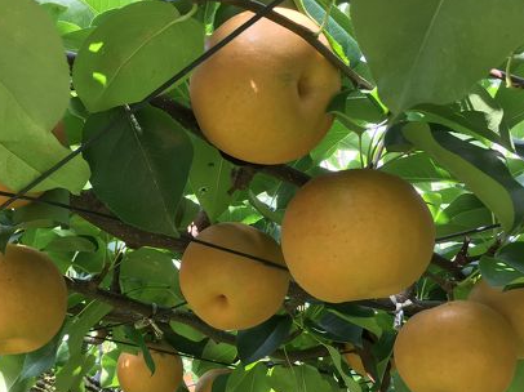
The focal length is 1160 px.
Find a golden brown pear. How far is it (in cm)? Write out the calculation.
Position in the image: (356, 236)
Opposite edges: (280, 243), (434, 228)
Apparent size = sqrt((434 - 280)**2 + (243 - 228)**2) = 155 px
True size ~ 9.4 cm
Distance from the camera = focal length * true size / apparent size = 1160 * 9.4 / 155 = 70.3 cm
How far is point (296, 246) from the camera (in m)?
0.725
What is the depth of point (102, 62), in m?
0.701
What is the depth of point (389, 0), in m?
0.548
